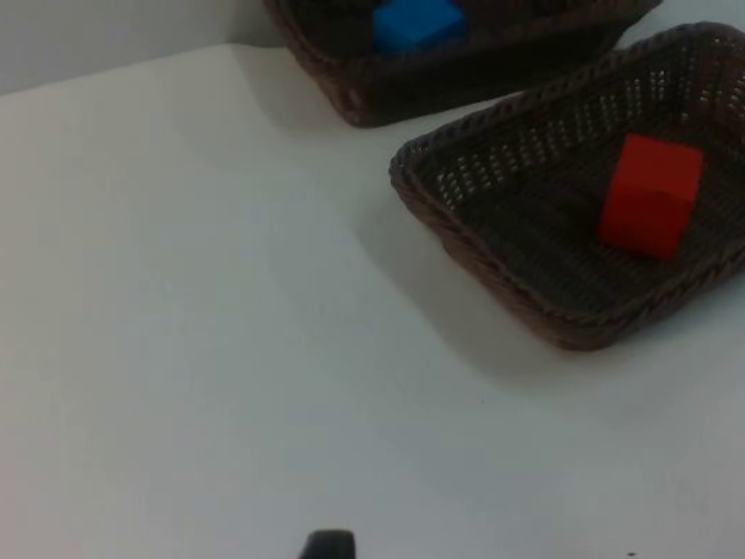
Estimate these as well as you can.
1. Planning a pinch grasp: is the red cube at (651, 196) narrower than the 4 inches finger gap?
Yep.
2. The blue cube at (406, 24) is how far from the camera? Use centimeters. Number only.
63.1
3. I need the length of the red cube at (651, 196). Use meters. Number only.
0.068
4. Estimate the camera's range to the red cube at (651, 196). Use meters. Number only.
0.511
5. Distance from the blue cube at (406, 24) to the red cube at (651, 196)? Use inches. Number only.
9.3
